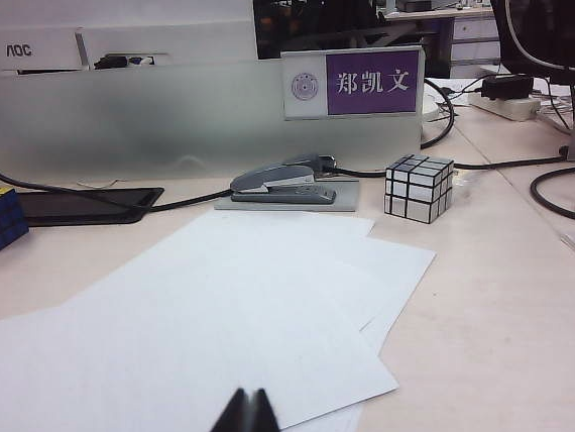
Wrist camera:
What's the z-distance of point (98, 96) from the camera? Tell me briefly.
Point (98, 96) is at a depth of 66.7 centimetres.
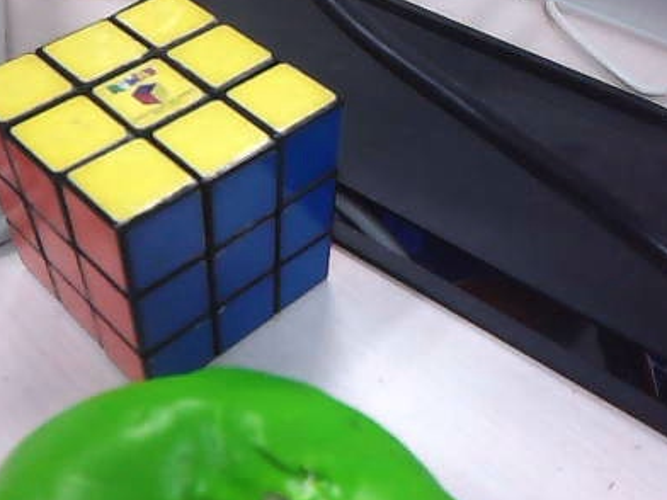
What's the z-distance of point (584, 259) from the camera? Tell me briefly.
Point (584, 259) is at a depth of 20.3 centimetres.
